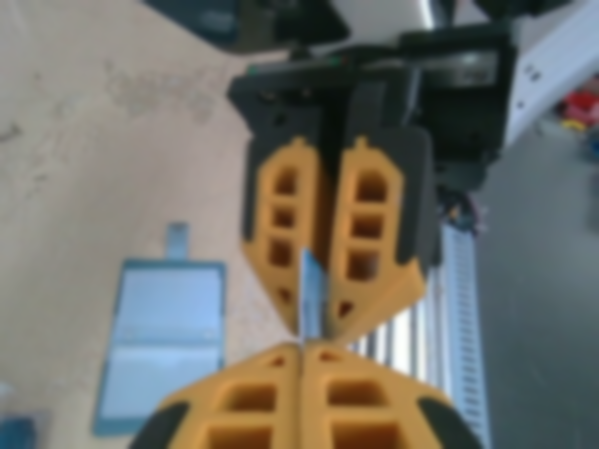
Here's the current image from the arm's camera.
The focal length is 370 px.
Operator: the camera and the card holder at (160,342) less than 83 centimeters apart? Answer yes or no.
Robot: Yes
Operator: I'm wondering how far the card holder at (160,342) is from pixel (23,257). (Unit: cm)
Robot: Around 16.2 centimeters
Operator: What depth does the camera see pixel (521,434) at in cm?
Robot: Around 38.4 centimeters
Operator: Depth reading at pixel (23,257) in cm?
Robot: Around 35.6 centimeters
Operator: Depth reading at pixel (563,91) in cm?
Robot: Around 34.0 centimeters
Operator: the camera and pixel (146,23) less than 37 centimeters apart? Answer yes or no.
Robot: No
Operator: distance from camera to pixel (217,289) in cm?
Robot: Around 37.8 centimeters
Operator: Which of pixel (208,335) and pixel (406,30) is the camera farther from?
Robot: Pixel (208,335)
